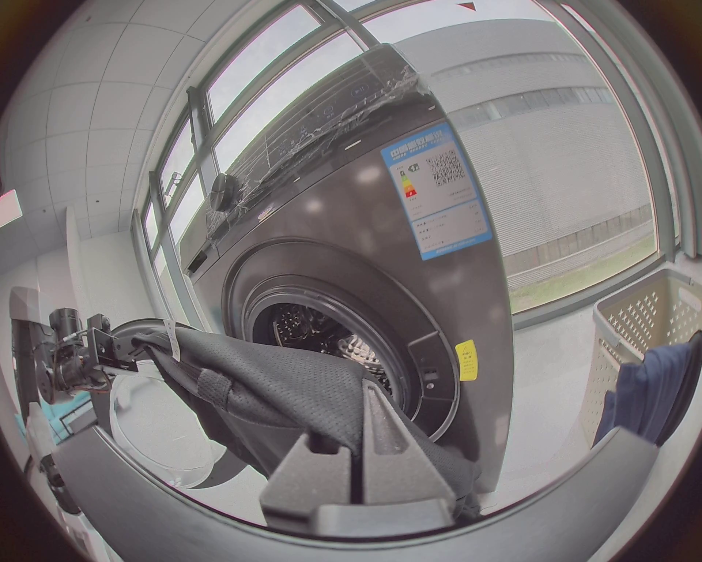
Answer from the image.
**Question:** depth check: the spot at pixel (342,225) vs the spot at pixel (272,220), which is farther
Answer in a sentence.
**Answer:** It's the spot at pixel (272,220).

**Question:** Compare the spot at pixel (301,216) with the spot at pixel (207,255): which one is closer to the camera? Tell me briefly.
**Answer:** The spot at pixel (301,216), it seems.

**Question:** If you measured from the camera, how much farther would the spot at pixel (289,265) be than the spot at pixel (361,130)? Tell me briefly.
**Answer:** Around 3.8 inches, I think.

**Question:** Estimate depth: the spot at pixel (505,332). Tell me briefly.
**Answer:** Depth: 6.1 inches.

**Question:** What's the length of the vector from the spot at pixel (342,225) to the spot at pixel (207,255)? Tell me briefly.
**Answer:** Roughly 11.6 inches.

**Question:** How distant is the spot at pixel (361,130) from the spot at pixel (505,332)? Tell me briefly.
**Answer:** Roughly 9.5 inches.

